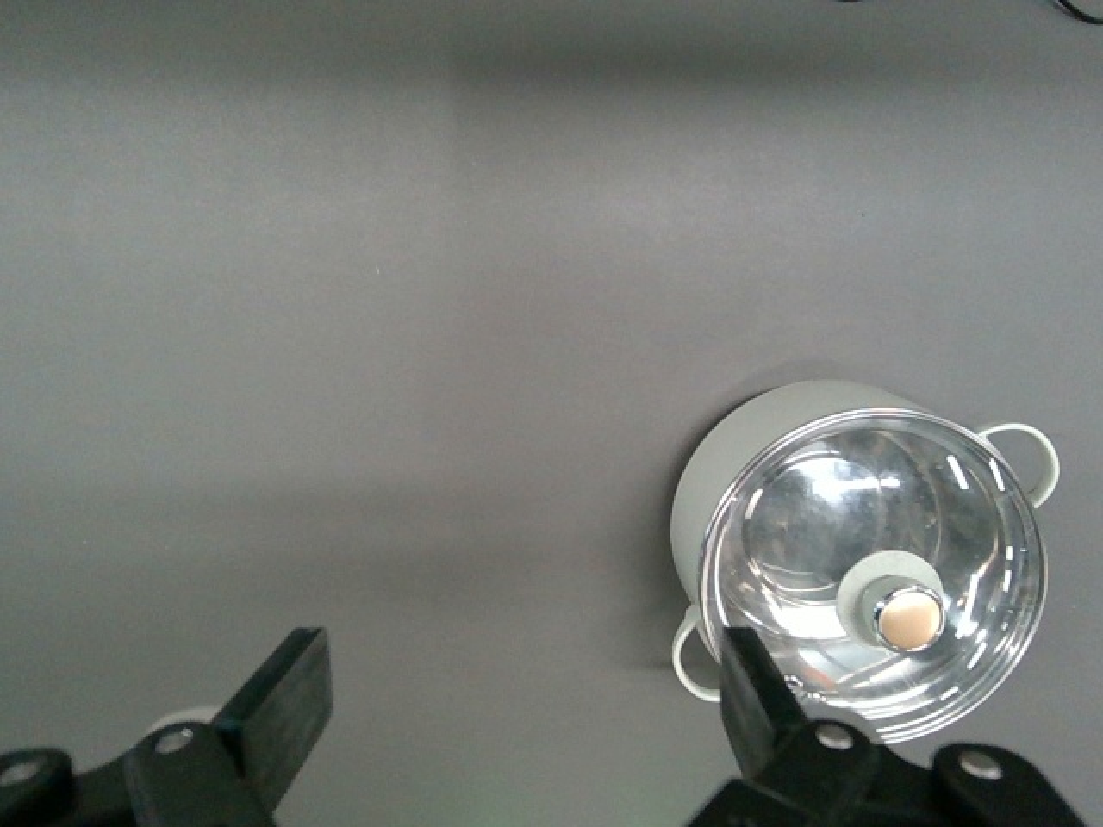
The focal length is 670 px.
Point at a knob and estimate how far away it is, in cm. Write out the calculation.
Position in the image: (905, 614)
Edges: (877, 630), (942, 610)
Size in pixels = √((942 − 877)² + (630 − 610)²) = 68 px
Actual size ≈ 4.3 cm
Depth = focal length × actual size / size in pixels = 670 × 4.3 / 68 = 42.4 cm
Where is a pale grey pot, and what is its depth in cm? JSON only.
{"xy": [733, 455], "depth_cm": 49.5}
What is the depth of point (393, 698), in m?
0.632
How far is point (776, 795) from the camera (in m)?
0.088
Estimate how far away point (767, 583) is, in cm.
56.1
